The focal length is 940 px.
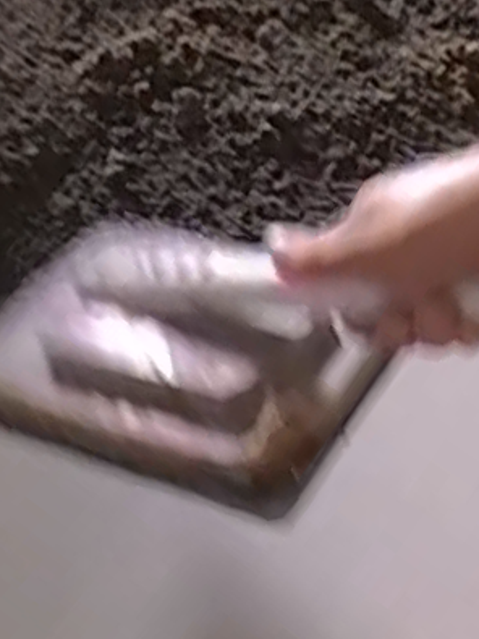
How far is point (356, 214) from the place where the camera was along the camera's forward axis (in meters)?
0.435

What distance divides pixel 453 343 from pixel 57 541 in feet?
1.030

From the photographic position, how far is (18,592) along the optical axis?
1.935 feet

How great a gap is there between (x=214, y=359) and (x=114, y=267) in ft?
0.308

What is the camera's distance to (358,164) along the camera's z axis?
84.4cm

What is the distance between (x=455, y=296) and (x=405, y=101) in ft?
1.643

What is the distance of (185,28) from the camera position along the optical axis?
3.028 feet

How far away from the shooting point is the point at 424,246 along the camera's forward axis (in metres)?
0.414

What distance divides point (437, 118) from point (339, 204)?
13.9 cm

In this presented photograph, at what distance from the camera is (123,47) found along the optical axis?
90.0 cm

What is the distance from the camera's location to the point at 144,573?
627 mm

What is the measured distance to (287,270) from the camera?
0.462 meters

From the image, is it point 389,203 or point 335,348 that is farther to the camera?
point 335,348

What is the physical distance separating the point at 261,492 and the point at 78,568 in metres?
0.201

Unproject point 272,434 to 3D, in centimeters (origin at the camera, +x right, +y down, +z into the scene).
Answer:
(1.6, 5.7, 46.8)

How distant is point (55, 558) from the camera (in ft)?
2.005

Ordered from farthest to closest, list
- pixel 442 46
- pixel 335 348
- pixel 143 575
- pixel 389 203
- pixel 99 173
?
pixel 442 46, pixel 99 173, pixel 143 575, pixel 335 348, pixel 389 203

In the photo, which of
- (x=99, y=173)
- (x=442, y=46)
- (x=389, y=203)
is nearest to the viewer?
(x=389, y=203)

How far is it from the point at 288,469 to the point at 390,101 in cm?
51.1

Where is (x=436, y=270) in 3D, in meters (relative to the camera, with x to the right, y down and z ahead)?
(0.087, -0.021, 0.419)

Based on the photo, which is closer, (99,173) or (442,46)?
(99,173)

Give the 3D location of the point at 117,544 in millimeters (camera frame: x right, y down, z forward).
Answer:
(-82, 151, 632)

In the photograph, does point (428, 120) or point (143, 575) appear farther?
point (428, 120)
